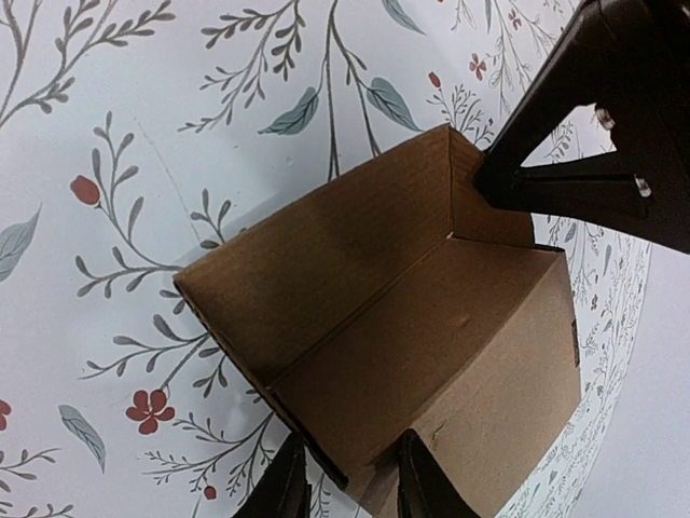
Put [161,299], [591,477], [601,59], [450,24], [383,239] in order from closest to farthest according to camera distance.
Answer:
[601,59] → [161,299] → [383,239] → [450,24] → [591,477]

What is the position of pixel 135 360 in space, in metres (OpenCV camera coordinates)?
(-0.071, 0.035, 0.107)

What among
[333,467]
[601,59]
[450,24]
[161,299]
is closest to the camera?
[601,59]

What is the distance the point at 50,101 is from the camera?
0.081 metres

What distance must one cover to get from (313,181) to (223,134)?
37mm

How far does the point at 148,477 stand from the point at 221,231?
10.1cm

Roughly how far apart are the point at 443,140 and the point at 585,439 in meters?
0.459

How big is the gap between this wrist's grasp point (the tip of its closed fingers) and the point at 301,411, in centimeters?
2.0

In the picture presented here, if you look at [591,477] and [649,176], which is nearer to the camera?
[649,176]

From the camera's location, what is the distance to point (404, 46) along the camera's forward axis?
0.470ft

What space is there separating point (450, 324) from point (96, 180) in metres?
0.121

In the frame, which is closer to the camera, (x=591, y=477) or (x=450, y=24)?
(x=450, y=24)

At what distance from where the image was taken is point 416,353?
0.359 ft

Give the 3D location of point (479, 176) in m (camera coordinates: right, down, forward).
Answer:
(0.046, -0.028, 0.121)

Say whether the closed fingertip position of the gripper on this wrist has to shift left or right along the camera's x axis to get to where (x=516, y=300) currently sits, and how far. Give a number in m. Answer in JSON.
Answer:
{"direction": "right", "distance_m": 0.054}

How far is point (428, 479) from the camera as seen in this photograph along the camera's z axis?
6.7cm

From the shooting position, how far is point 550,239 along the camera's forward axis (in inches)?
8.83

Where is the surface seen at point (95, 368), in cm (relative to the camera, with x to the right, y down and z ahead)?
(-8.4, 3.7, 9.9)

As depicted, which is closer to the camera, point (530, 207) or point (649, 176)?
point (649, 176)

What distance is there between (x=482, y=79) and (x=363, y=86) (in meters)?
0.078

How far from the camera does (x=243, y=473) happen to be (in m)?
0.133

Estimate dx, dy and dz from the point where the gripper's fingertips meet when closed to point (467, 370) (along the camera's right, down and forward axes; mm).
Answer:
(34, -20, 6)

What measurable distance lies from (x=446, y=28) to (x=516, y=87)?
6.2cm

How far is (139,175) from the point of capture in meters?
0.100

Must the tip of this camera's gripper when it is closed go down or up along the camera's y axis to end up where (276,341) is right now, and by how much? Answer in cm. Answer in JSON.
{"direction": "up", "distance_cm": 2.4}

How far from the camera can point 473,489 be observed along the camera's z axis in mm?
110

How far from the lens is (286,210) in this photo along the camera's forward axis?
118 millimetres
